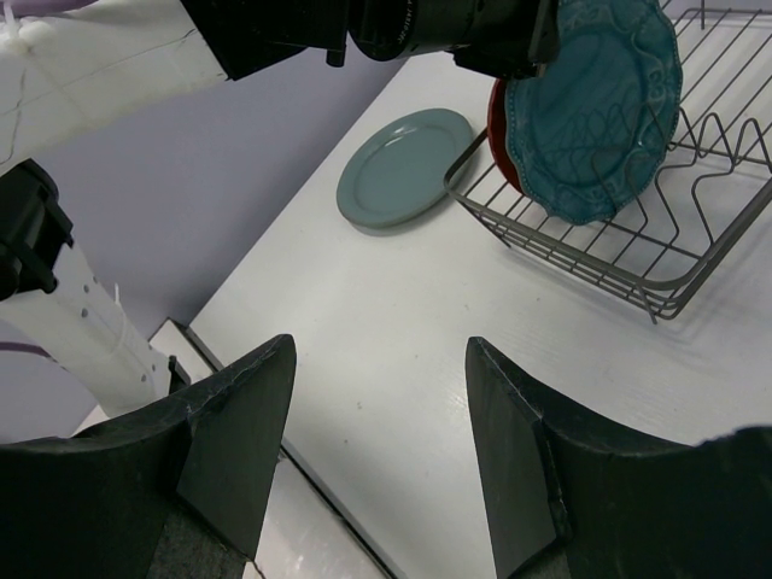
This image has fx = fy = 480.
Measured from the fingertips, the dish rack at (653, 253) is 15 inches away.
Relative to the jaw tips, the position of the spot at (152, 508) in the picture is lower.
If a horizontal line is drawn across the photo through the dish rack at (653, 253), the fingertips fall below it.
